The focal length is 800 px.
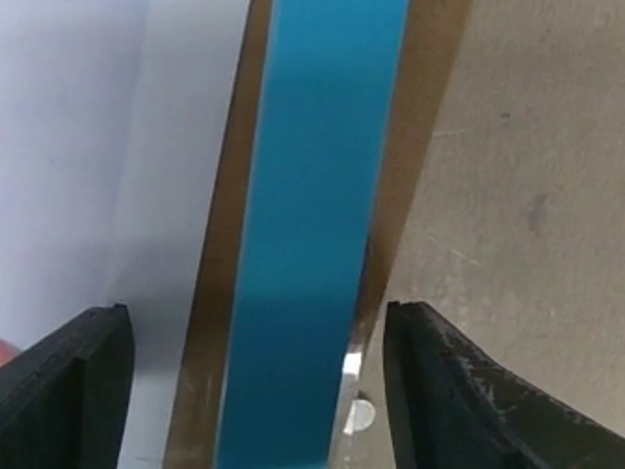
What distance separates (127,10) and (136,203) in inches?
1.36

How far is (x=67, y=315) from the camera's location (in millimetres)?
150

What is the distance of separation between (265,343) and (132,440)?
4.7 cm

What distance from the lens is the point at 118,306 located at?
0.149 metres

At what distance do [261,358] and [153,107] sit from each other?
4.8cm

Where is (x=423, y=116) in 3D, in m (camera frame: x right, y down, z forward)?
(0.021, -0.023, 0.151)

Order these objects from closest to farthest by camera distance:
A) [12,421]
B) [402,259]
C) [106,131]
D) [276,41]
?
[12,421], [276,41], [106,131], [402,259]

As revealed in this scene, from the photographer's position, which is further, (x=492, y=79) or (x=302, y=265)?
(x=492, y=79)

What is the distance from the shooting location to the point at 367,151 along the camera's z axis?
4.92 inches

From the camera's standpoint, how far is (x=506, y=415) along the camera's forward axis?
9.3 cm

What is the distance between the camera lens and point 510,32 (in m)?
0.151

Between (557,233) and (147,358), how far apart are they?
0.286 ft

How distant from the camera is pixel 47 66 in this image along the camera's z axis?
0.135 meters

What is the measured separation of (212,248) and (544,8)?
0.078 m

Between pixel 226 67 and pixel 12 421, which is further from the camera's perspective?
pixel 226 67

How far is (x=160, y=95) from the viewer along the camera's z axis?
14.0 centimetres

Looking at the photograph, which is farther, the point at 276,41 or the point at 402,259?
the point at 402,259

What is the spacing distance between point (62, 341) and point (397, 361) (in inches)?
2.47

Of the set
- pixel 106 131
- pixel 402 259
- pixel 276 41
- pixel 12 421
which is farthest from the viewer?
pixel 402 259

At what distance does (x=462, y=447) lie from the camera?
0.098 meters

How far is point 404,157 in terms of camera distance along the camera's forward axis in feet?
0.504

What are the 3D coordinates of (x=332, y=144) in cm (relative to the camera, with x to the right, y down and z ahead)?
(0.3, -1.4, 12.3)

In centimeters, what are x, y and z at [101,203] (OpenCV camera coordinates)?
(-3.8, -0.6, 14.4)
